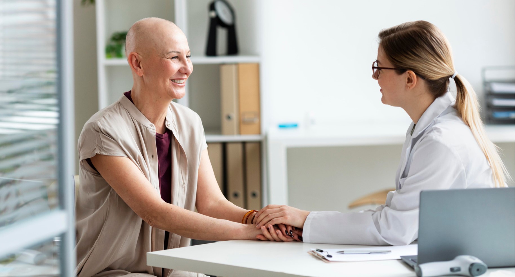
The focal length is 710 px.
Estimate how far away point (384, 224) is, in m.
1.78
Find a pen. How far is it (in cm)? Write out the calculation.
Pixel: (364, 252)
Edges: (336, 252), (391, 252)
Apparent size = 391 - 336 = 55 px
Actual size ≈ 13.0 cm
Depth = focal length × actual size / apparent size = 710 × 13.0 / 55 = 167.8 cm
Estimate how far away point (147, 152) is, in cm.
209.2
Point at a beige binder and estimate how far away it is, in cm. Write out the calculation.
Pixel: (248, 98)
Edges: (248, 63), (250, 133)
Apparent size = √((250 - 248)² + (133 - 63)²) = 70 px
Actual size ≈ 33.6 cm
Depth = focal length × actual size / apparent size = 710 × 33.6 / 70 = 340.8 cm
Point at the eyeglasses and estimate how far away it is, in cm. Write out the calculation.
Pixel: (377, 68)
Edges: (372, 70), (405, 69)
Apparent size = √((405 - 372)² + (70 - 69)²) = 33 px
Actual size ≈ 9.4 cm
Depth = focal length × actual size / apparent size = 710 × 9.4 / 33 = 202.2 cm
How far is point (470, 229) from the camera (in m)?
1.54
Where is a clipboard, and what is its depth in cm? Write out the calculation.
Pixel: (365, 257)
Edges: (309, 254), (417, 250)
Apparent size = √((417 - 309)² + (254 - 250)²) = 108 px
Actual size ≈ 25.4 cm
Depth = focal length × actual size / apparent size = 710 × 25.4 / 108 = 167.0 cm
